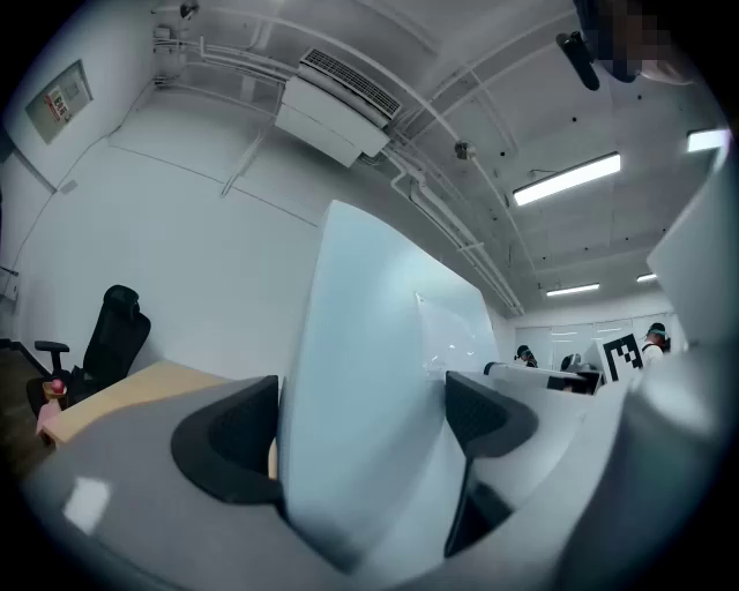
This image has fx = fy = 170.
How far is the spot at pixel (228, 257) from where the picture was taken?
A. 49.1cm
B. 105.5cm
B.

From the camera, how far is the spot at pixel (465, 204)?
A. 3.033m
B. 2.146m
B.

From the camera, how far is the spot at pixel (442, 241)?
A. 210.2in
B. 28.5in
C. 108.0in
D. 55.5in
C.

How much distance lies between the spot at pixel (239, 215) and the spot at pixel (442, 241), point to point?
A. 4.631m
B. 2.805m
B.

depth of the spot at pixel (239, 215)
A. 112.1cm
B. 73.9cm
A.

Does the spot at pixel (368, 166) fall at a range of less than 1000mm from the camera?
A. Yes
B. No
B.

